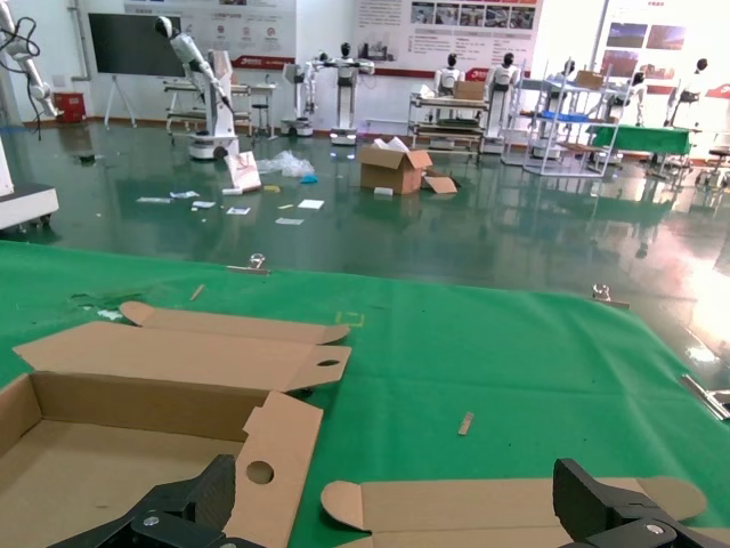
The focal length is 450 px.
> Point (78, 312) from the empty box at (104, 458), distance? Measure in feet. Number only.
1.0
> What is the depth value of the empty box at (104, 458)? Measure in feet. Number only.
1.2
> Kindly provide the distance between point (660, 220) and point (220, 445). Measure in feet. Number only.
14.5
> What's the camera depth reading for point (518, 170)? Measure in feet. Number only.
16.8
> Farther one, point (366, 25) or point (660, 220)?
point (366, 25)
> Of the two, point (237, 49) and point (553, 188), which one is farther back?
point (237, 49)
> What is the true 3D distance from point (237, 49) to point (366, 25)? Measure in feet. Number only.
5.7
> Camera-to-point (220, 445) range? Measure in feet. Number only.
1.3
